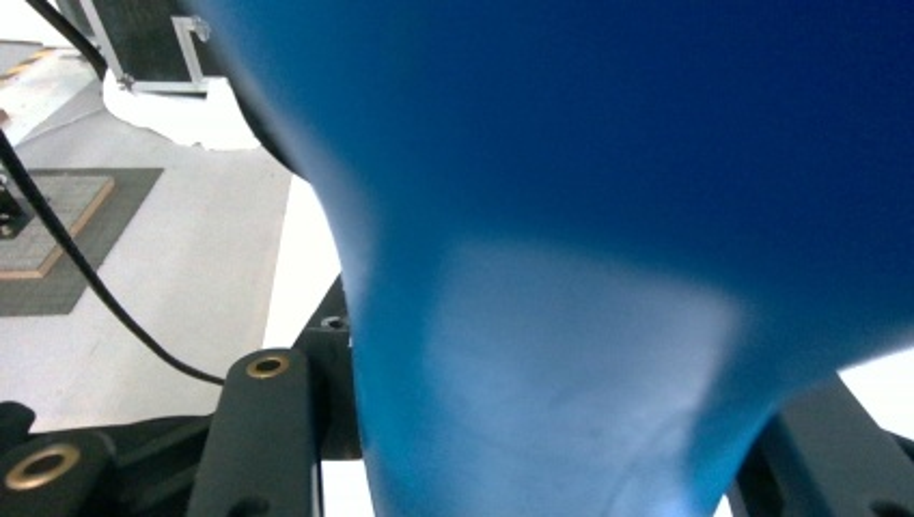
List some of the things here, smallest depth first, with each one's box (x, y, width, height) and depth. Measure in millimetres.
dark gray mat: [0, 168, 162, 149], 1070 mm
wooden board: [0, 177, 114, 103], 1307 mm

